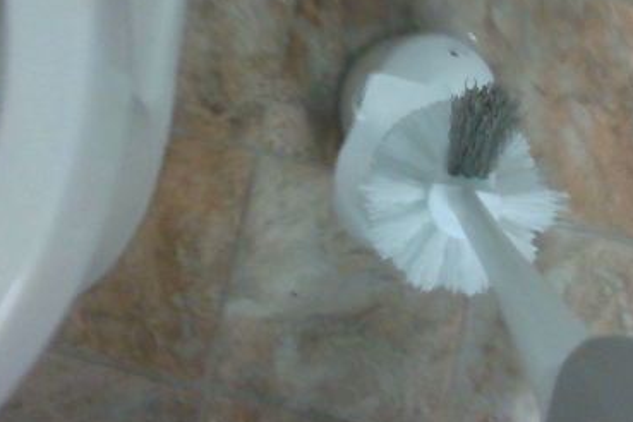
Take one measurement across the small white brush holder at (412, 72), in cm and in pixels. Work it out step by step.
Real size ≈ 13.2 cm
Edge pixels: (334, 186), (449, 38)
Apparent size = sqrt((449 - 334)^2 + (186 - 38)^2) = 187 px
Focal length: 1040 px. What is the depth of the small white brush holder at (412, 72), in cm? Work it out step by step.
Distance = focal length * real size / apparent size = 1040 * 13.2 / 187 = 73.4 cm
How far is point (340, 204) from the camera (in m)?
0.73
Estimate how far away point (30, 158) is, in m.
0.49
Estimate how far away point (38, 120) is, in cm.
49.6
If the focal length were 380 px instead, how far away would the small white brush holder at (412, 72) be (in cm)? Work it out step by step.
Distance = focal length * real size / apparent size = 380 * 13.2 / 187 = 26.8 cm
